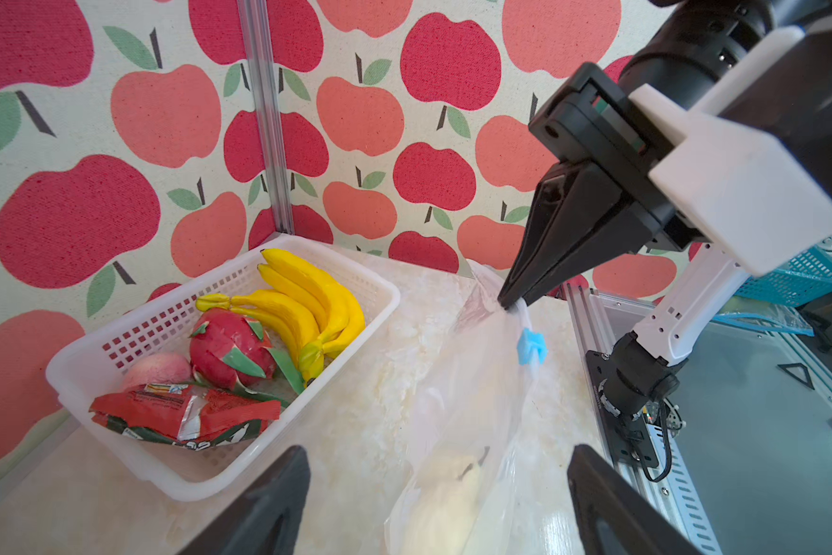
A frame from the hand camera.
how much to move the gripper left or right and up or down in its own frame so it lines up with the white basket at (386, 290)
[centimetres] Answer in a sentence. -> It's 9.2 centimetres left and 16.9 centimetres down in the gripper's frame.
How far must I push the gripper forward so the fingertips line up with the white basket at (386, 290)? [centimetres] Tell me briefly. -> That'd be 40.4 centimetres.
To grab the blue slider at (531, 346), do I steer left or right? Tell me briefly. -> Right.
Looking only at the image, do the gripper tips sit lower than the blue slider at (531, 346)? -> Yes.
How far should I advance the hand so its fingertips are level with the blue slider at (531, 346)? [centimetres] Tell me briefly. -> About 7.2 centimetres along the axis.
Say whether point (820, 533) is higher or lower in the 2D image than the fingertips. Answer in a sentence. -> Point (820, 533) is lower in the 2D image.
